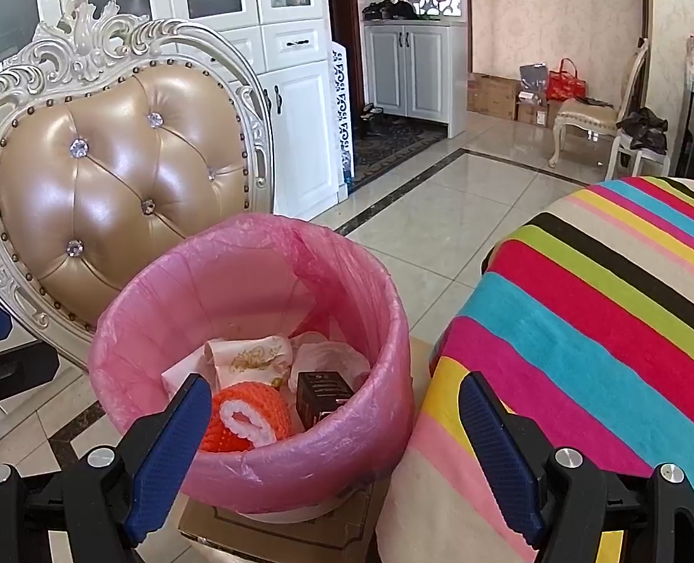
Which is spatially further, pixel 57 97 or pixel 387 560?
pixel 57 97

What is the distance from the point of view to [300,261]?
36.6 cm

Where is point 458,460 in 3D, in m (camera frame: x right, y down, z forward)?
(0.068, 0.109, 0.212)

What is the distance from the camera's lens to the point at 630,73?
179.2 cm

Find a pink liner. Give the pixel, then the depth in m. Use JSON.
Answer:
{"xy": [180, 300], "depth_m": 0.361}

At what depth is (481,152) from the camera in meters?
2.73

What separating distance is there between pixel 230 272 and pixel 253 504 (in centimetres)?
22.9

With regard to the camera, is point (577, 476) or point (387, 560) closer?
point (577, 476)

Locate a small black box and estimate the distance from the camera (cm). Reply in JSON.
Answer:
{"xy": [324, 393], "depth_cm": 31.6}

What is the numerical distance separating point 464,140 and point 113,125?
299.6 centimetres

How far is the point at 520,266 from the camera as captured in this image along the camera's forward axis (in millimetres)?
361

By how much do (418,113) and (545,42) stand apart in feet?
5.61

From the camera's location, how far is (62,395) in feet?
3.77

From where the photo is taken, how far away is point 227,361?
0.34m

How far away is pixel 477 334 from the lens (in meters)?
0.30

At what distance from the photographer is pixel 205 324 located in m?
0.40

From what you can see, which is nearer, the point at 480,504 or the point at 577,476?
the point at 577,476

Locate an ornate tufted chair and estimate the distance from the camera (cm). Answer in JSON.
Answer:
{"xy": [113, 181], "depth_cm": 43.8}

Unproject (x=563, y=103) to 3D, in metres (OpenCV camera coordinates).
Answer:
(1.590, -1.292, 2.303)

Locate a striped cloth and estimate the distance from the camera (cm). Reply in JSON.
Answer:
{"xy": [648, 337], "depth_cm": 26.9}

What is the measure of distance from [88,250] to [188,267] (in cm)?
21.4

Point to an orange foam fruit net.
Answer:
[251,411]
